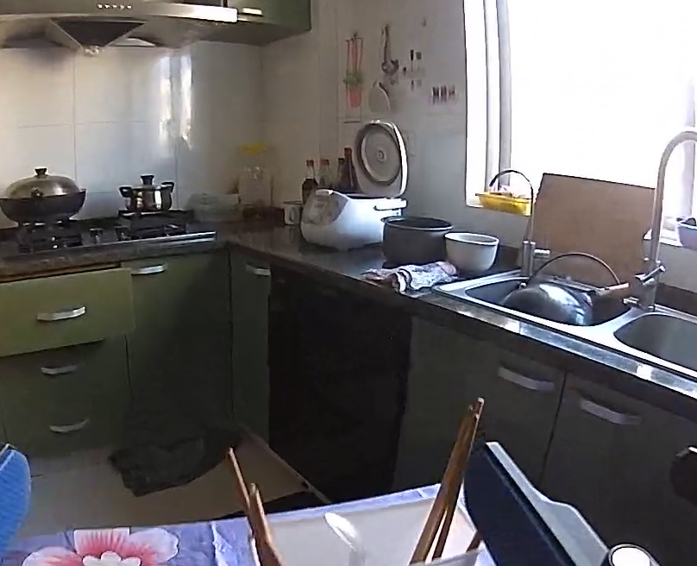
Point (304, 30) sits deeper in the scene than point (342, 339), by 0.7 meters.
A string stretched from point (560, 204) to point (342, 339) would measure 0.7 meters.
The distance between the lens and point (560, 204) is 1.4 meters.
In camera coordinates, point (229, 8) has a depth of 1.8 meters.
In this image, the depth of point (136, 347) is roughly 1.7 meters.
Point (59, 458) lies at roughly 1.6 meters from the camera.
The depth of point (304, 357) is 1.5 meters.
